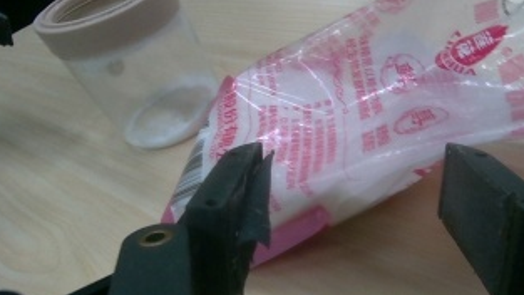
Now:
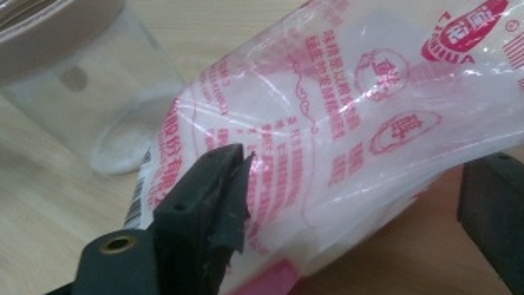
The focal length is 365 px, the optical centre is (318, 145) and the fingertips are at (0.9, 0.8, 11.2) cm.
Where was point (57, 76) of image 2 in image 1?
[121, 58]
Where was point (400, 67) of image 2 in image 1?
[417, 70]
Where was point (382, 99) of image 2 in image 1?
[401, 93]
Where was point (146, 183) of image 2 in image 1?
[207, 142]
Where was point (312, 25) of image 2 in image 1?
[350, 32]
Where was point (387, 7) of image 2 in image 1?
[411, 23]
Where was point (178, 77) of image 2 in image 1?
[210, 70]
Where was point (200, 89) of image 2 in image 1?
[255, 73]
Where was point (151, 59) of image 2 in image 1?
[194, 52]
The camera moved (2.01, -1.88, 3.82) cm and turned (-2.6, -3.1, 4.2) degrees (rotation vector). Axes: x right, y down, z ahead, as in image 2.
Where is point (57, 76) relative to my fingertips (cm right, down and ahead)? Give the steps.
Match in image 1: (121, 58)
Lens distortion: small
Without the rotation = (121, 58) rotated by (2.6, 3.1, -4.2) degrees = (138, 57)
Shift in x = 138 - 57 = 81 px
Pixels from centre = 138 - 318 = -180 px
Depth = (focal length * move right - pixels from centre * move ahead) / shift = (365 * 2.01 - (-180) * 3.82) / 81 = (733.65 - (-687.6)) / 81 = 1421.25 / 81 = 17.5 cm
Right of the camera = (x - centre x) * depth / focal length = (57 - 318) * 17.5 / 365 = -12.5 cm
Down from the camera = (y - centre y) * depth / focal length = (76 - 145) * 17.5 / 365 = -3.3 cm
From the fingertips = (right, down, depth) - fingertips = (-12.5, -3.3, 17.5) - (0.9, 0.8, 11.2) = (-13.4, -4.1, 6.3) cm
Would the fingertips close on that exact spot? no
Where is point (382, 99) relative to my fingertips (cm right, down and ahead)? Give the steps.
Match in image 1: (401, 93)
Lens distortion: small
Without the rotation = (401, 93) rotated by (2.6, 3.1, -4.2) degrees = (418, 68)
Shift in x = 418 - 382 = 36 px
Pixels from centre = 418 - 318 = 100 px
Depth = (focal length * move right - pixels from centre * move ahead) / shift = (365 * 2.01 - 100 * 3.82) / 36 = (733.65 - 382) / 36 = 351.65 / 36 = 9.8 cm
Right of the camera = (x - centre x) * depth / focal length = (382 - 318) * 9.8 / 365 = 1.7 cm
Down from the camera = (y - centre y) * depth / focal length = (99 - 145) * 9.8 / 365 = -1.2 cm
From the fingertips = (right, down, depth) - fingertips = (1.7, -1.2, 9.8) - (0.9, 0.8, 11.2) = (0.8, -2.0, -1.4) cm
Would the fingertips close on that exact spot? no
